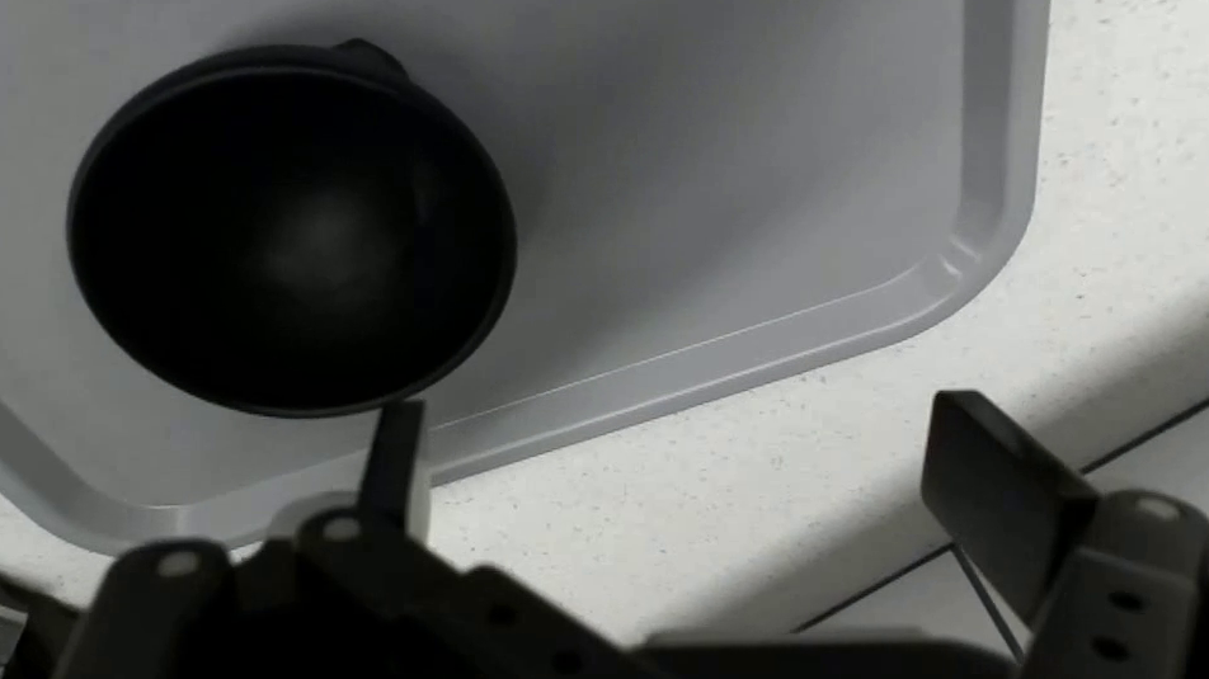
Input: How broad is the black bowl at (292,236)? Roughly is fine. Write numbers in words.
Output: Twelve centimetres.
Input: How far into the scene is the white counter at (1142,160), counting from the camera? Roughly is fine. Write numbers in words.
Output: Thirty-six centimetres.
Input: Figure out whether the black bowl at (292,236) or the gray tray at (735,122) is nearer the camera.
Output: The black bowl.
